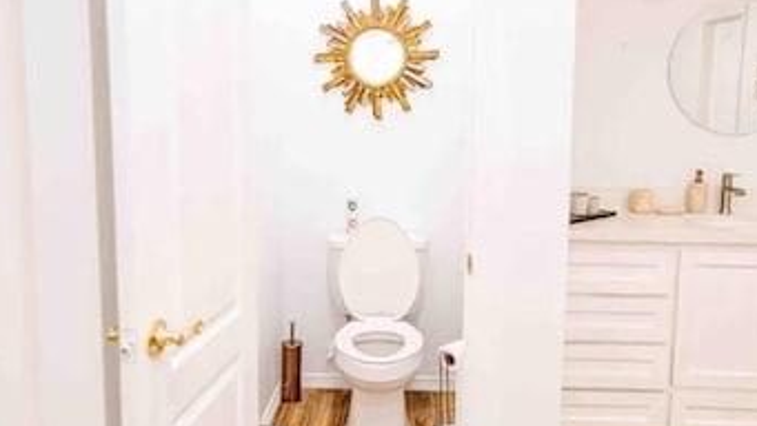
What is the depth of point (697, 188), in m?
2.789
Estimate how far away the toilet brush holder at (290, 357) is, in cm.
289.8
